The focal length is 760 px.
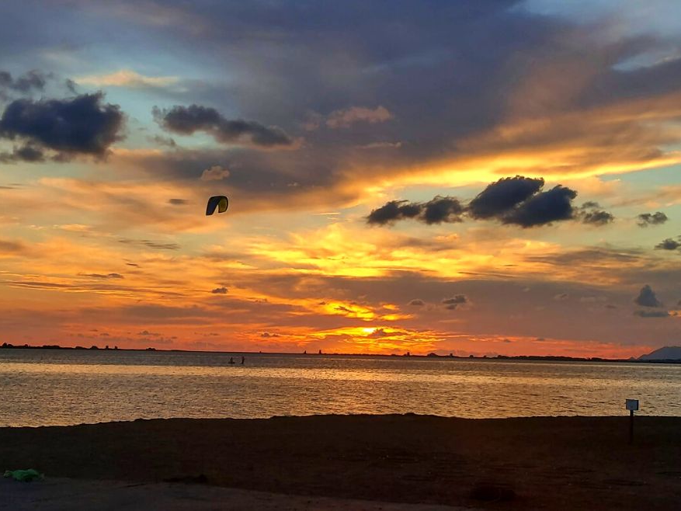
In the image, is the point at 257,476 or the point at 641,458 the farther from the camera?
the point at 641,458

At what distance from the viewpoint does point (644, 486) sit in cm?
1860

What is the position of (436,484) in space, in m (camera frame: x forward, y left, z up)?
(18.28, -2.30, -5.51)

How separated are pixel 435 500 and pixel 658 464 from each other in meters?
10.1

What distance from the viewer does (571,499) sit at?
660 inches

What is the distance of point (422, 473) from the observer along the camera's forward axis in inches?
796

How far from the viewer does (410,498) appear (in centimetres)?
1641

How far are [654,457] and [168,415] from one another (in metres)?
33.8

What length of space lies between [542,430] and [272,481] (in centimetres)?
1730

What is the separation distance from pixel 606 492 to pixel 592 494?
42 cm

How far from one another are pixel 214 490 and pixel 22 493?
11.8ft

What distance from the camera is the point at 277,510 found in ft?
43.1

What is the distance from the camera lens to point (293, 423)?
107ft

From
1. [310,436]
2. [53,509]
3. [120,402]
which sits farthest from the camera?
[120,402]

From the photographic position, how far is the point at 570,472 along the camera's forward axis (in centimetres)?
2092

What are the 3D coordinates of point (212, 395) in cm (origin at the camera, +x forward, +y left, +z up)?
(7277, 1244, -1362)

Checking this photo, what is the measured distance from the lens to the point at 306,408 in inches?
2361

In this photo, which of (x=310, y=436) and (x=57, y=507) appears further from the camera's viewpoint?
(x=310, y=436)

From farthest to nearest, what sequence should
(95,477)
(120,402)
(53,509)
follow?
(120,402), (95,477), (53,509)

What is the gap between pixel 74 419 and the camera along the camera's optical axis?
148ft

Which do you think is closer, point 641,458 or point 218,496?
point 218,496

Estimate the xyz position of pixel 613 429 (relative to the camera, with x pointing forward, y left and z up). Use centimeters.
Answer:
(3266, -1153, -736)

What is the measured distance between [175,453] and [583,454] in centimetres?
1306
